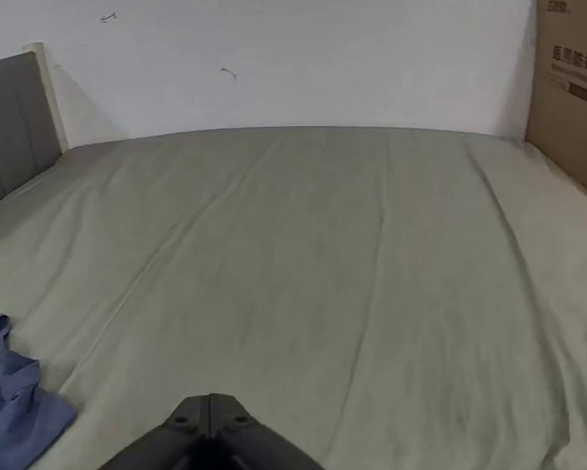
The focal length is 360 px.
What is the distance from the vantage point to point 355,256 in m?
0.46

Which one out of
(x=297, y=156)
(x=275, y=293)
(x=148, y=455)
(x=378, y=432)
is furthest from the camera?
(x=297, y=156)

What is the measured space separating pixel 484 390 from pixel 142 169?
2.471ft

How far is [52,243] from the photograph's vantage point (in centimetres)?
49.0

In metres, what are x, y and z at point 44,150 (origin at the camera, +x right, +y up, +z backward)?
(-0.730, 0.271, -0.870)

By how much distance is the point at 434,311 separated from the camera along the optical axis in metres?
0.38

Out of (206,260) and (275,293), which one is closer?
(275,293)

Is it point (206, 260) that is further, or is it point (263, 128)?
point (263, 128)

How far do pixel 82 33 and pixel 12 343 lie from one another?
956 mm

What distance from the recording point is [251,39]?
34.37 inches

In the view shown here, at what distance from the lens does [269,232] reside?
0.51 meters

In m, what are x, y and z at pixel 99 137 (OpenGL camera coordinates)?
(-0.618, 0.331, -1.019)

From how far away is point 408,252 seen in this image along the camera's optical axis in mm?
468

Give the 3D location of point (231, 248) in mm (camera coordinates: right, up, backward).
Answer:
(-82, -18, -474)

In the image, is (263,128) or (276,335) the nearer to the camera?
(276,335)

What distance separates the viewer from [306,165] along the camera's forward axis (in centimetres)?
72.0

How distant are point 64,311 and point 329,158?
0.58 metres

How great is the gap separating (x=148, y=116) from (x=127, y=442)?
970mm

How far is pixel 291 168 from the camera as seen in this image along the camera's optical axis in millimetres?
711

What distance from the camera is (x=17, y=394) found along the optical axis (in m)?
0.25

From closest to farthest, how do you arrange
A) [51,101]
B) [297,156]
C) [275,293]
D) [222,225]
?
[275,293]
[222,225]
[297,156]
[51,101]

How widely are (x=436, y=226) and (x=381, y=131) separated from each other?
48.0 cm

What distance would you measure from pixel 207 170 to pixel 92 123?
1.929 ft
